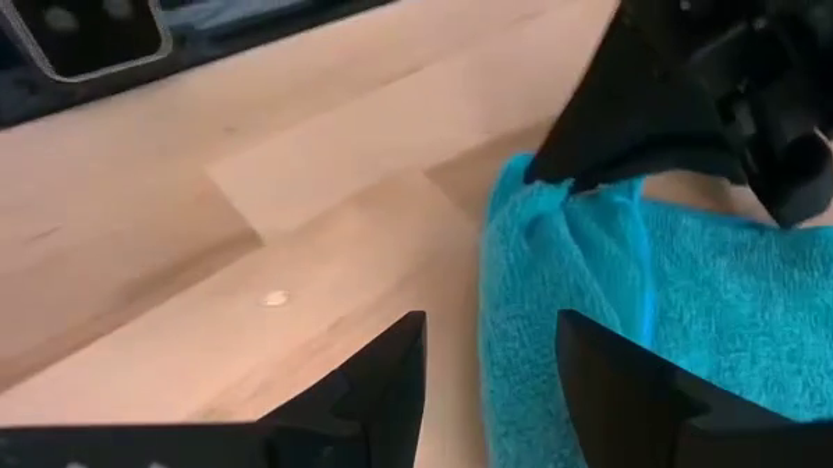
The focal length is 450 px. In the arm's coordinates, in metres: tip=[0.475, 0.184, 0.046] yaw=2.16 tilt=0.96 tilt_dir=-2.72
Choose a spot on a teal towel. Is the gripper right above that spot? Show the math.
Teal towel: at (697, 321)
Going straight down, the gripper lands at: (447, 389)
Error right in the image ≈ 0.091 m
Error up in the image ≈ 0.026 m
Image right, in the arm's axes = (cos(yaw), sin(yaw)) = (cos(2.16), sin(2.16)) = (-0.556, 0.831)
Image up, in the arm's axes = (-sin(yaw), cos(yaw)) = (-0.831, -0.556)
Move = error right × image right + error up × image up = 0.091 × (-0.556, 0.831) + 0.026 × (-0.831, -0.556) = (-0.072, 0.061) m
New position = tip + move = (0.475, 0.184) + (-0.072, 0.061) = (0.403, 0.245) m
Length of the move = √((-0.072)² + 0.061²) = 0.094 m
Lined up (within 0.02 m)? 0.094 ≥ 0.02, so no
